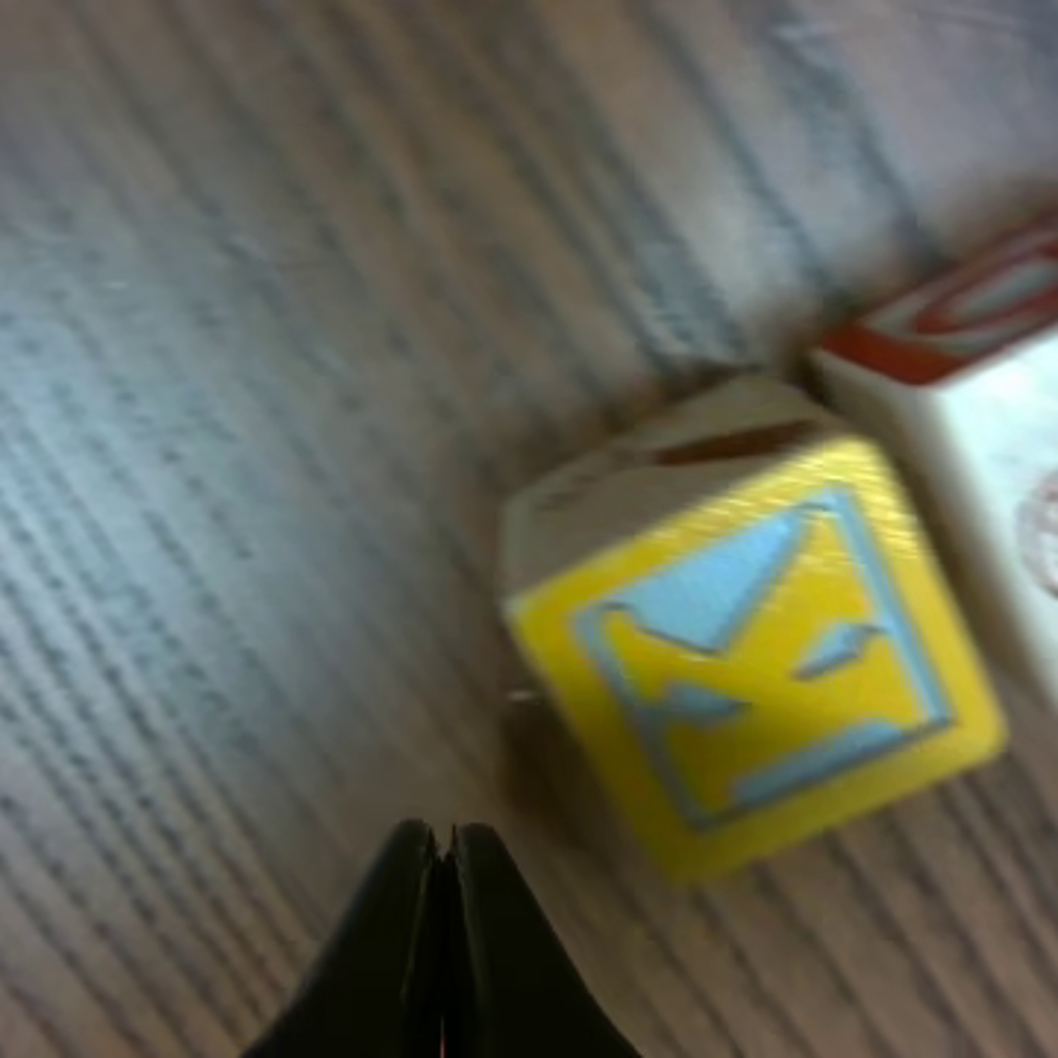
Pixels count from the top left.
Query: Any idea how wide the cube at pixel <730, 606> is?
Result: My estimate is 3.0 centimetres.
